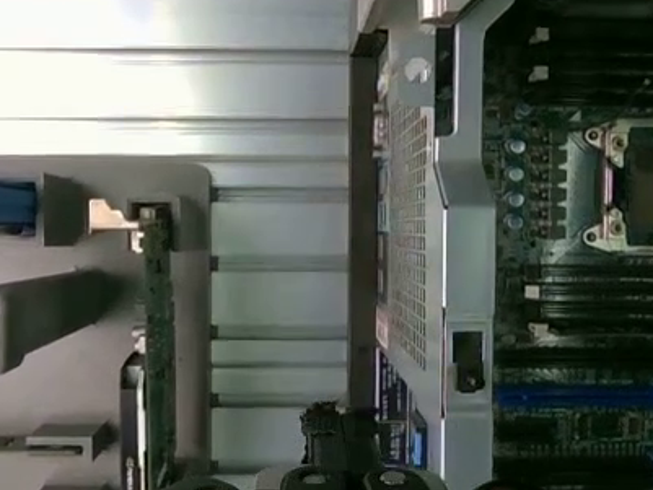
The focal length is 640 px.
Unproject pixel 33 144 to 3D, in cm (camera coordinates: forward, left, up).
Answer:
(36.2, 16.9, 5.8)

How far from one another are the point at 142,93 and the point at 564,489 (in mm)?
328

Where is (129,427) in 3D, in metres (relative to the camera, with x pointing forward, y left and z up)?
(0.288, 0.090, -0.083)

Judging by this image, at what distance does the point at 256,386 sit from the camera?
0.37 metres

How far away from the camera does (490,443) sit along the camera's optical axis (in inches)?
8.14

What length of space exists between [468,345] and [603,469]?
0.705ft

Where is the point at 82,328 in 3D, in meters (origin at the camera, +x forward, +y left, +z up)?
(0.329, 0.127, -0.043)

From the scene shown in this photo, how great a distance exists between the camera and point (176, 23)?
362 millimetres

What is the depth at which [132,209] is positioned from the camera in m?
0.32

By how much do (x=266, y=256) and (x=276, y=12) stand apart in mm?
139

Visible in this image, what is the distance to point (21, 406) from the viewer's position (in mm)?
359

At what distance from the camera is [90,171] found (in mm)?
360

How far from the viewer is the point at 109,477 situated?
362 mm

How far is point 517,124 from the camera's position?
0.35m

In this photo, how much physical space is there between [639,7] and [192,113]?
0.826ft

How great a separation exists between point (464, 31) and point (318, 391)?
0.23 m

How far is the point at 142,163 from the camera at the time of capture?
0.36m
